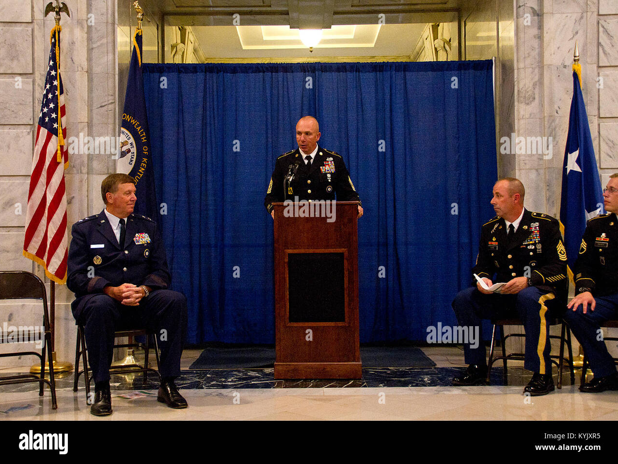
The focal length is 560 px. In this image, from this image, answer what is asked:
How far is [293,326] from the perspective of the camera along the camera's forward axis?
154 inches

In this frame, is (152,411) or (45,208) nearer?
(152,411)

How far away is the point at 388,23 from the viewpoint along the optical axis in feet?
20.7

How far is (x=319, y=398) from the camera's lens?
340 cm

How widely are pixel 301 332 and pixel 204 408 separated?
93 centimetres

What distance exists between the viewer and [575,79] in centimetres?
445

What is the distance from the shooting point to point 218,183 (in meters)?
5.34

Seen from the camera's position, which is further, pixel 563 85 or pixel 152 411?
pixel 563 85

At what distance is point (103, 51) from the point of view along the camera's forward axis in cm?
471

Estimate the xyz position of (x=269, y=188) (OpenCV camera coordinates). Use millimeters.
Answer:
(-307, -335, 4332)

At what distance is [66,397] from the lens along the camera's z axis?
3.56 m

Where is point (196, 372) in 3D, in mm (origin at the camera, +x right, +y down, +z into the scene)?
(-869, 1081, 4341)

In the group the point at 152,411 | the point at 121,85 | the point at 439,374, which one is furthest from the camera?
the point at 121,85

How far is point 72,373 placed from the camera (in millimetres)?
4338

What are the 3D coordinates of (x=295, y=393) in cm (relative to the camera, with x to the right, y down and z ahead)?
(-8, 102, 354)

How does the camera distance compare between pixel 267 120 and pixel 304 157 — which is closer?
pixel 304 157

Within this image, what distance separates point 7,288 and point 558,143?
4.27 meters

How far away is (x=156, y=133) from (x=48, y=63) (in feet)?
3.66

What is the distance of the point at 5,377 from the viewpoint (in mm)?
3489

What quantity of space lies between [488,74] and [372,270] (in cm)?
215

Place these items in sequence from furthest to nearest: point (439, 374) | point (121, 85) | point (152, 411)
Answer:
point (121, 85)
point (439, 374)
point (152, 411)

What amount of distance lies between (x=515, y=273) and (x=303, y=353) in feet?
5.03

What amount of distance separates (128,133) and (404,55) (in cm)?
458
